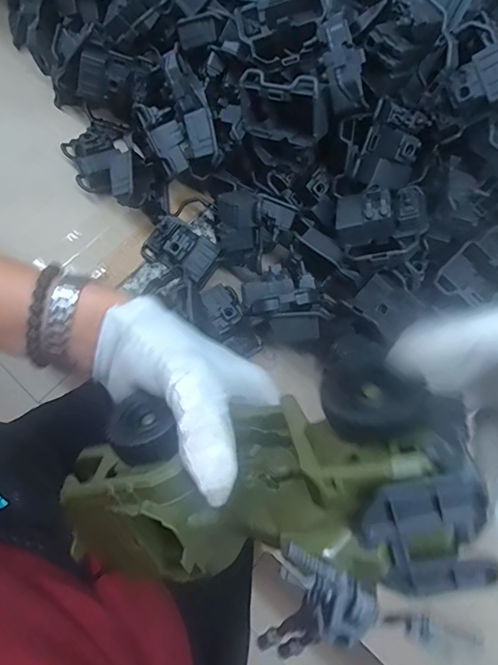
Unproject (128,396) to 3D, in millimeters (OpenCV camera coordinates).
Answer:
(-67, 35, 252)

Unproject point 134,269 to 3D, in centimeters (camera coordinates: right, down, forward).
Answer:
(-10.6, -5.9, 41.1)

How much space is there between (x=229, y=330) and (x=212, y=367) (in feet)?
0.52

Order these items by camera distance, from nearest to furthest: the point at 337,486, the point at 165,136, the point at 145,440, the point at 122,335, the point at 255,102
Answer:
the point at 337,486 < the point at 145,440 < the point at 122,335 < the point at 255,102 < the point at 165,136

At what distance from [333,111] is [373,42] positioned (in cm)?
5.6

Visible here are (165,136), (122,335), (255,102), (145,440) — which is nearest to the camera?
(145,440)

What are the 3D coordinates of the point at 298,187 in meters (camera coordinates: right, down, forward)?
(0.043, -0.129, 0.396)

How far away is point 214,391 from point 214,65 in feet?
1.03

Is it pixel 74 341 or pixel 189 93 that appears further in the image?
pixel 189 93

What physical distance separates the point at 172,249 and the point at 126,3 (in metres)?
0.23

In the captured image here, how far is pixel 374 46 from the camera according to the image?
320 mm

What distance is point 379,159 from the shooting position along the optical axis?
1.155 feet

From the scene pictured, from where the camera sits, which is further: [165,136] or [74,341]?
[165,136]

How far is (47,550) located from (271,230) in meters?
0.30

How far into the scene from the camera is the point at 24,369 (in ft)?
1.41

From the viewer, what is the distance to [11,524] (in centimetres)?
32.6

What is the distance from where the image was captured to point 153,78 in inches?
15.80

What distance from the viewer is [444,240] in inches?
14.50

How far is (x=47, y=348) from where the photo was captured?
0.863 feet

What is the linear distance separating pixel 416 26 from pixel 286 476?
1.008 ft

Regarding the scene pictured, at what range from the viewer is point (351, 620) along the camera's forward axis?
16.4 centimetres

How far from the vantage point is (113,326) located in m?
0.25

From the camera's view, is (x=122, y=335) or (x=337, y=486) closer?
(x=337, y=486)
